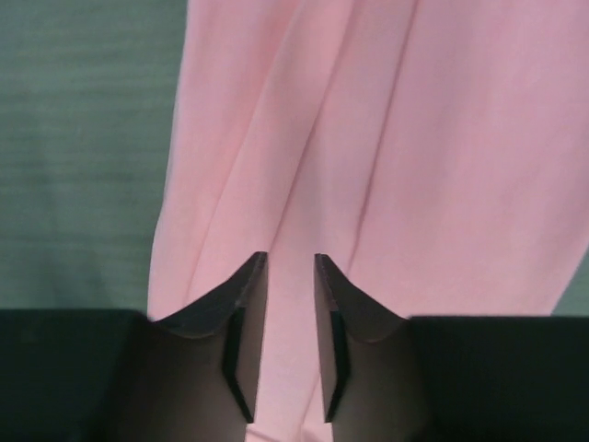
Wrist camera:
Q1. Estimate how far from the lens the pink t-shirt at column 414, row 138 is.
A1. 176 mm

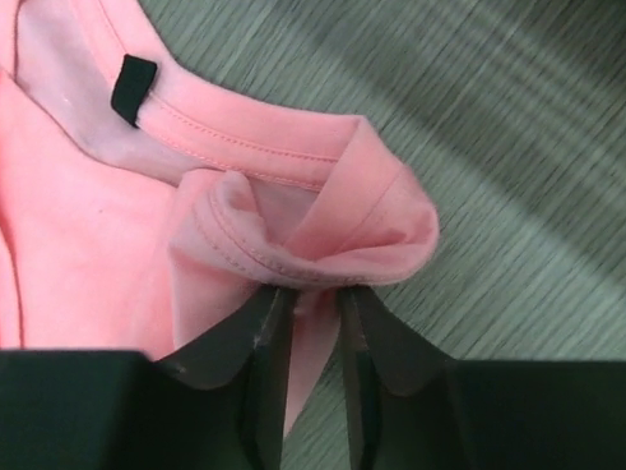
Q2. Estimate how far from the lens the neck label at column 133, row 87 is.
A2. 156 mm

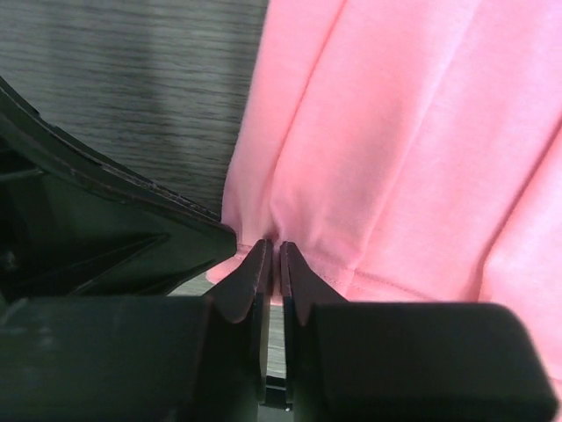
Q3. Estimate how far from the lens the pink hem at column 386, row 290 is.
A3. 152 mm

